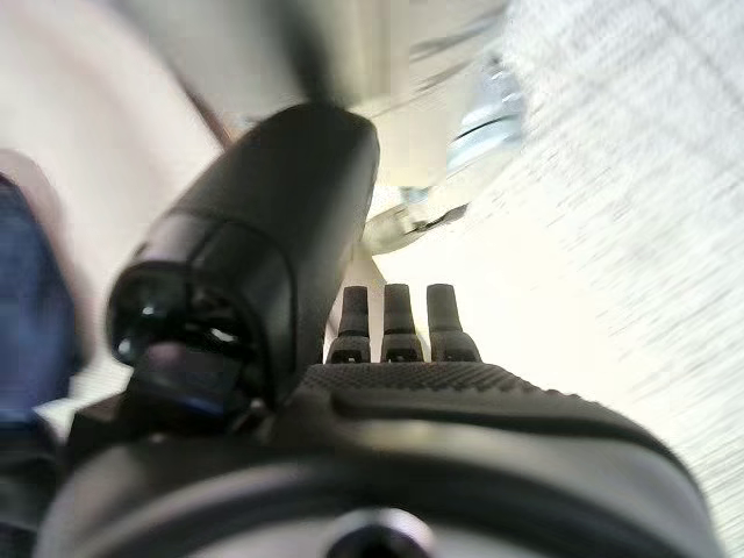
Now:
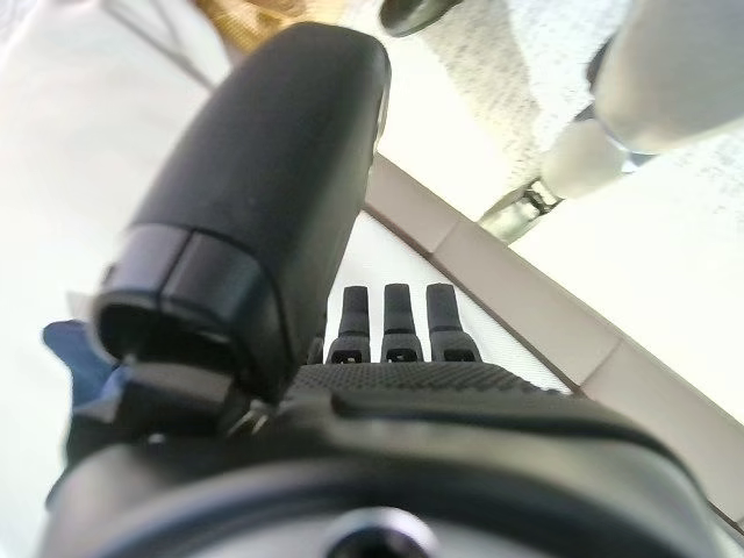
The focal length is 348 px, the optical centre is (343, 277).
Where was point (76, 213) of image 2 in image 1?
out of view
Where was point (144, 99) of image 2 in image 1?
out of view
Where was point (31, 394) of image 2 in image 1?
out of view
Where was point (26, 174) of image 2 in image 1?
out of view
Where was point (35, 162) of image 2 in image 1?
out of view
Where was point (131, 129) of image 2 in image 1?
out of view
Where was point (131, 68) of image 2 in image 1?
out of view
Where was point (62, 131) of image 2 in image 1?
out of view
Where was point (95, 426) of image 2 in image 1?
on the gripper
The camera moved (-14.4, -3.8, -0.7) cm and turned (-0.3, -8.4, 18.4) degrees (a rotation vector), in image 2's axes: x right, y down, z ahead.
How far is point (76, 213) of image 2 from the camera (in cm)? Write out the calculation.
In image 1: out of view, so can't triangulate
Depth ~ 41.3 cm
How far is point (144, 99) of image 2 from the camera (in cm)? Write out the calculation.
In image 1: out of view, so can't triangulate
Depth ~ 47.0 cm
